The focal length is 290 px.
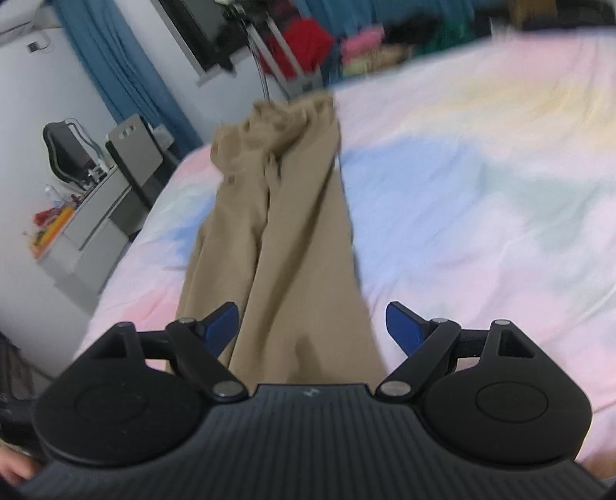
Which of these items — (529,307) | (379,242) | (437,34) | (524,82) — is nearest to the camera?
(529,307)

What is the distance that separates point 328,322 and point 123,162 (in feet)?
4.486

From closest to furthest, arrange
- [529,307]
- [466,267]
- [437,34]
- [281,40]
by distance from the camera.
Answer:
[529,307] → [466,267] → [437,34] → [281,40]

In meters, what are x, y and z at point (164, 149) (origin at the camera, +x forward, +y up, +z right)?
(1.578, 0.571, -0.941)

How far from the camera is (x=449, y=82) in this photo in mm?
421

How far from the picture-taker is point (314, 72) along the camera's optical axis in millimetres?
1219

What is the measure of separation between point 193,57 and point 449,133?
179.4 cm

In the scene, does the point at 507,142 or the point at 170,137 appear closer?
the point at 507,142

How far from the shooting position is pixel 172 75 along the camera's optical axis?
1504 millimetres

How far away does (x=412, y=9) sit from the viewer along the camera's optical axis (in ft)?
3.602

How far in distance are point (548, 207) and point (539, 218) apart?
0.018m

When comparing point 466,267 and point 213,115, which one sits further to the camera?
point 213,115

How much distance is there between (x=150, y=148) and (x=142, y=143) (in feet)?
0.221

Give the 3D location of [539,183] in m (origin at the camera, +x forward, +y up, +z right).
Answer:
(0.217, 0.057, 0.229)

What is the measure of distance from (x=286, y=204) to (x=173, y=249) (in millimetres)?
229

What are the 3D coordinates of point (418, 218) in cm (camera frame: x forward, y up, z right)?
(26.2, 2.1, 10.2)

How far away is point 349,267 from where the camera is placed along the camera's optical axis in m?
0.241

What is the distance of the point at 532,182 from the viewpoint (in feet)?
0.729

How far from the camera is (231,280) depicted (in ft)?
0.968

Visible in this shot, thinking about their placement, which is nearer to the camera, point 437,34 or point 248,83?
point 437,34

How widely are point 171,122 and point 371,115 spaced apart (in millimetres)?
1724

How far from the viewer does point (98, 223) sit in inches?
40.76

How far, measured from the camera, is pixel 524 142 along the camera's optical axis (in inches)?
10.26
